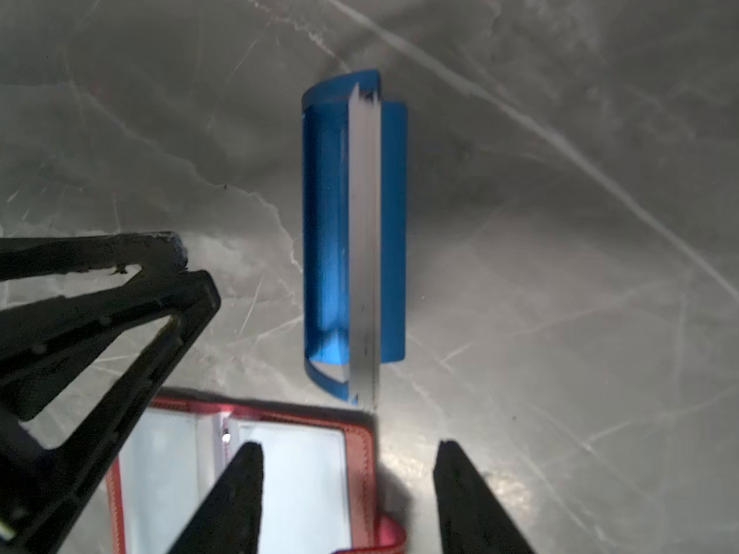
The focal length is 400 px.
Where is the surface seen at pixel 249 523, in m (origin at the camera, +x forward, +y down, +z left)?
(0.092, 0.051, 0.027)

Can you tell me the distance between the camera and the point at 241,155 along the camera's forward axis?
187mm

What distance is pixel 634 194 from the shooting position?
0.154 meters

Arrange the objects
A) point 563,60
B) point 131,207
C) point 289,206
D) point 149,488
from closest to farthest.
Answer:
1. point 563,60
2. point 289,206
3. point 131,207
4. point 149,488

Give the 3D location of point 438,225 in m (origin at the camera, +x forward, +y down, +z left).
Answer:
(0.171, -0.021, -0.029)

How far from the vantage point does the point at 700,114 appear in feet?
0.478

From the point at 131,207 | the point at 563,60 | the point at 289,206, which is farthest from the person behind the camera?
the point at 131,207

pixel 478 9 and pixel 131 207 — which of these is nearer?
pixel 478 9

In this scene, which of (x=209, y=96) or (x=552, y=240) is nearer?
(x=552, y=240)

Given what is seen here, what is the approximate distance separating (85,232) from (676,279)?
28.6 centimetres

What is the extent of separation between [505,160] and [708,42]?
0.238 ft

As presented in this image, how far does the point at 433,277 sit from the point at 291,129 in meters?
0.090

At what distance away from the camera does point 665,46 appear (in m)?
0.144

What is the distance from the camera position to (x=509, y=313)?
0.561 ft

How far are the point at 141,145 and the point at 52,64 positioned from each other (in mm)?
79

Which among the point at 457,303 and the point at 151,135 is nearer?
the point at 457,303

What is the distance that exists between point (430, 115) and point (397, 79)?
0.067 feet

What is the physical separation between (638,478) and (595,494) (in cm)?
1.7

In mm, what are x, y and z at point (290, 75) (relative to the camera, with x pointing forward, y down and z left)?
(176, -88, 37)

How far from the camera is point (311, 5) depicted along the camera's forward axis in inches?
6.62

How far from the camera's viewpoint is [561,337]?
168mm

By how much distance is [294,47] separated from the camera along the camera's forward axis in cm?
17.3

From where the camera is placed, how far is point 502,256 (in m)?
0.168
